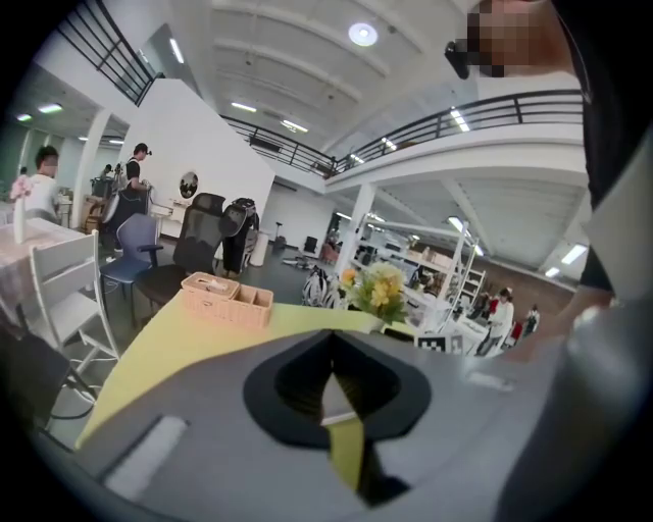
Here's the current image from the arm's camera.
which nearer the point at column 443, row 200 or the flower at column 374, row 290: The flower at column 374, row 290.
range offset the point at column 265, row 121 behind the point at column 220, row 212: 4.3 metres.
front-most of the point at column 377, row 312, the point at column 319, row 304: The point at column 377, row 312.
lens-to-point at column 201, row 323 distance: 0.4 metres.
